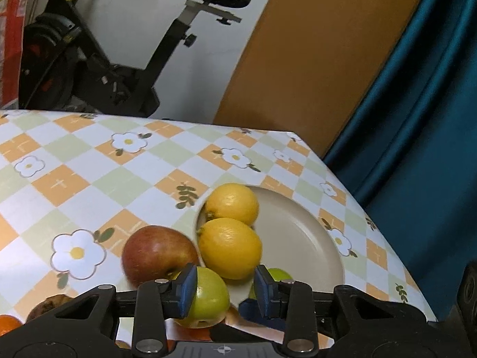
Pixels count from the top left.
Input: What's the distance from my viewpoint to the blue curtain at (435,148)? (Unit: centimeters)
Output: about 38.0 cm
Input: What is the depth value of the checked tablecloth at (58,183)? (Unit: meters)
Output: about 0.254 m
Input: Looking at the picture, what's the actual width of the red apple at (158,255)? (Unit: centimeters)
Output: about 5.9 cm
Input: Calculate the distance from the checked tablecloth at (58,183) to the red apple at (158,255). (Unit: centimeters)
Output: about 17.3 cm
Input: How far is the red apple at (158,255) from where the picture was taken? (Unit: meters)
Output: about 0.183 m
